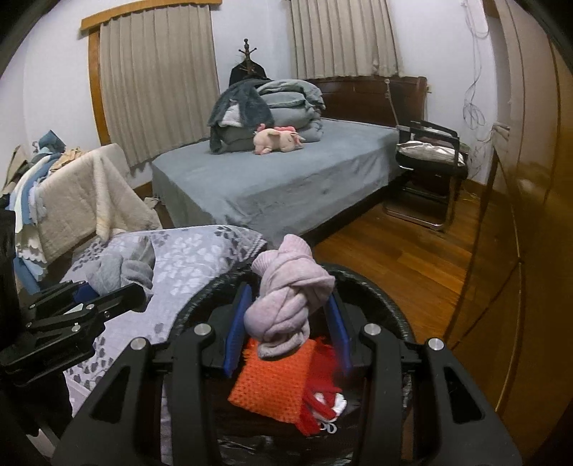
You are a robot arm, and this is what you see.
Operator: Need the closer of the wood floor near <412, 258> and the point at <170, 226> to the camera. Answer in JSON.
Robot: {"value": "wood floor near <412, 258>"}
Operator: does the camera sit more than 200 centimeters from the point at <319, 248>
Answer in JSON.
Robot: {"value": false}
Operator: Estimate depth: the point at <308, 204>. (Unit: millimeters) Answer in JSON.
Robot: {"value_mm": 1035}
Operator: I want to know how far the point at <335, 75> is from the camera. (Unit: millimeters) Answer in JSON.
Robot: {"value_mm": 2010}
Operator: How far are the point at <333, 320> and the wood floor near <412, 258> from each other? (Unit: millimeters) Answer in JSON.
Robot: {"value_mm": 1166}
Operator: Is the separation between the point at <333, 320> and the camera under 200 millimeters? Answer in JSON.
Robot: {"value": true}
